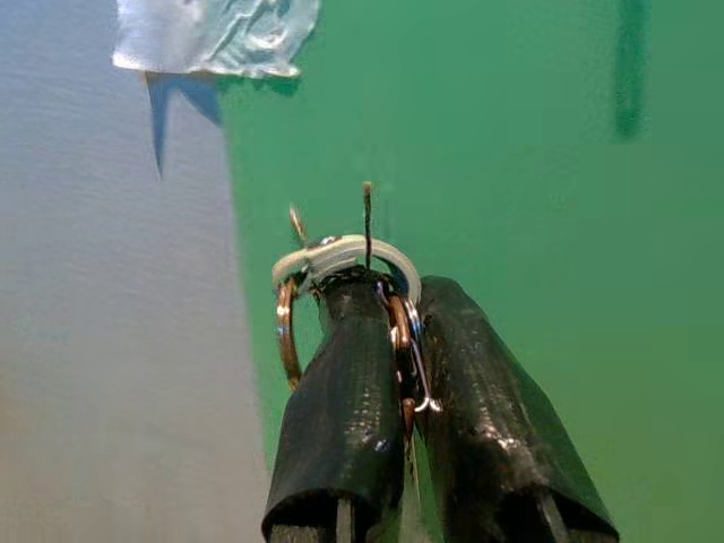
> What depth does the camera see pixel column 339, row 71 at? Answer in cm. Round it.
It's 15 centimetres away.
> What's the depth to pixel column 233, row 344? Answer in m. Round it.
I'd say 0.19 metres.
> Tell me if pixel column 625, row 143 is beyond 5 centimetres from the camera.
yes
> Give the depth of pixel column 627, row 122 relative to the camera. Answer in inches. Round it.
Pixel column 627, row 122 sits about 5 inches away.
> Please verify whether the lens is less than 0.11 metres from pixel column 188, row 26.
no
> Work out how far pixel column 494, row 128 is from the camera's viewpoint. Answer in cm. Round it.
Depth: 14 centimetres.
